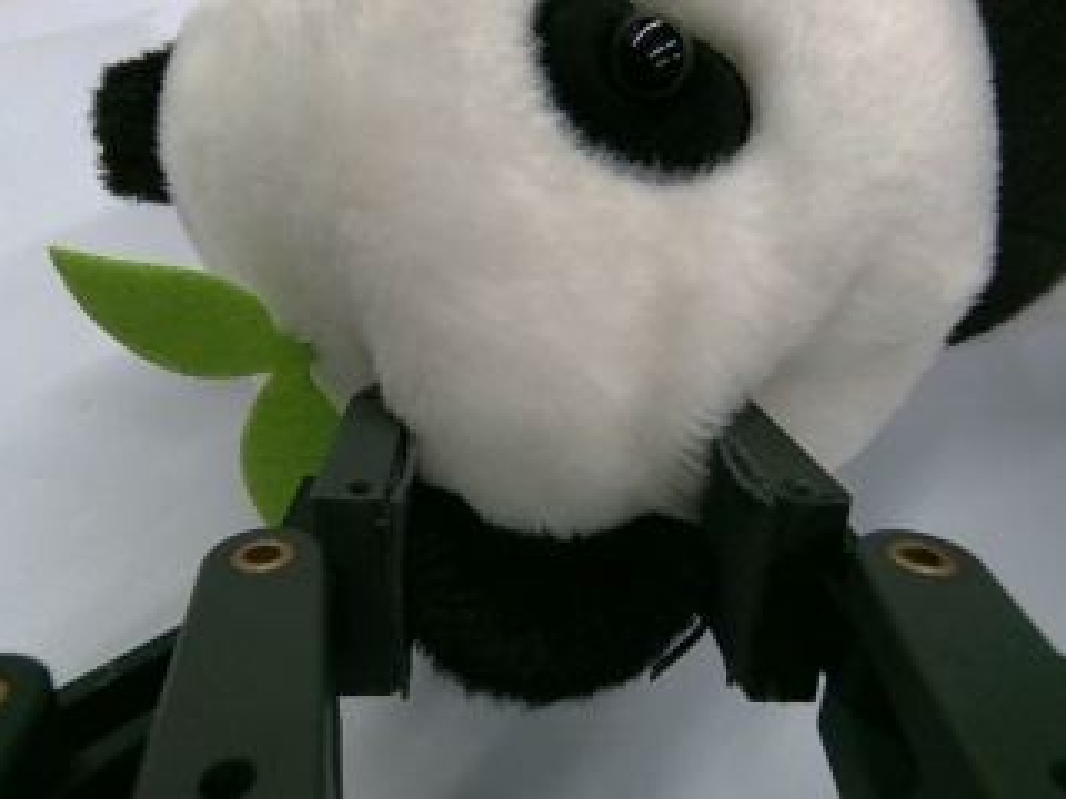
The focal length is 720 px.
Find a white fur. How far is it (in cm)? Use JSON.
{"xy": [567, 304], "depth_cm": 9.7}
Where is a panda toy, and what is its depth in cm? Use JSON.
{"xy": [604, 221], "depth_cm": 9.5}
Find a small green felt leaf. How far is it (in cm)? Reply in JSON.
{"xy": [191, 324], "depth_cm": 11.0}
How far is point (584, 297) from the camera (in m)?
0.097
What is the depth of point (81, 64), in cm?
24.1
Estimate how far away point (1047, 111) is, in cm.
10.8
